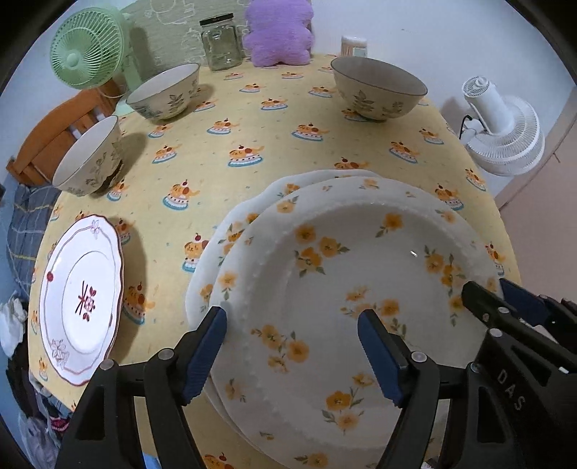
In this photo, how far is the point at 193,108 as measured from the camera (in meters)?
0.28

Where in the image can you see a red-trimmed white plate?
[81, 299]

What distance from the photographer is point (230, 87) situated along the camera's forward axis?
0.30 metres

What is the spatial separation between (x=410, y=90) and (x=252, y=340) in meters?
0.33

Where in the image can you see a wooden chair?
(50, 137)

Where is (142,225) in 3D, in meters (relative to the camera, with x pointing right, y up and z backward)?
(-0.155, 0.028, -0.195)

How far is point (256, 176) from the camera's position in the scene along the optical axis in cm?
21.0

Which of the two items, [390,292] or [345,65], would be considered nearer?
[390,292]

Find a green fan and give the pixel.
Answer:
[88,54]

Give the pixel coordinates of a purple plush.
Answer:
(277, 32)

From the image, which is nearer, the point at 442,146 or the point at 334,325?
the point at 334,325

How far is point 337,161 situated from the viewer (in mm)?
215

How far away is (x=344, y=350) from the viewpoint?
0.427 feet

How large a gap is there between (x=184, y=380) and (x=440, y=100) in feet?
2.69

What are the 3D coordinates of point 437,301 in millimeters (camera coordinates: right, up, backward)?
(104, -35, -129)

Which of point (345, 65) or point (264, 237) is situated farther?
point (345, 65)

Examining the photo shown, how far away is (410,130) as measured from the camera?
0.24m

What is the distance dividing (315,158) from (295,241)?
0.12m

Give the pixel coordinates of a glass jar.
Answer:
[220, 43]

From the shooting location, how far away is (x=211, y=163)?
0.727 feet

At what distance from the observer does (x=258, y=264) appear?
0.415ft

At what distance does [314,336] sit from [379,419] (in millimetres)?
73

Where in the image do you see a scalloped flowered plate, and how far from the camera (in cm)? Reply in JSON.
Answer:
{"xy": [230, 231], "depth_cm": 14.4}
